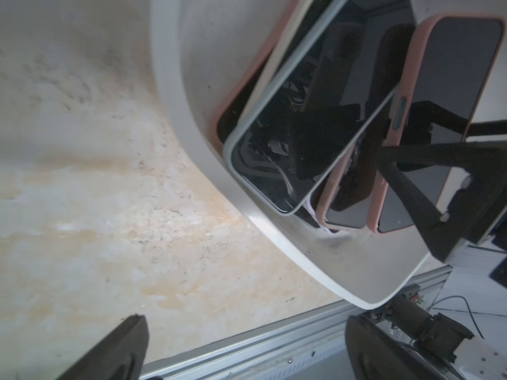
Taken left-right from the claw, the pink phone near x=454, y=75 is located 143 mm to the right.
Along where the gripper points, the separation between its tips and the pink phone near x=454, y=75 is 98 mm.
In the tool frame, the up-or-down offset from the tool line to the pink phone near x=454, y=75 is 93 mm up.
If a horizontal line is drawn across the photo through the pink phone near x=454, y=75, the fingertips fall below it.
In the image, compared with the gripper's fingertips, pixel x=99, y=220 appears higher.
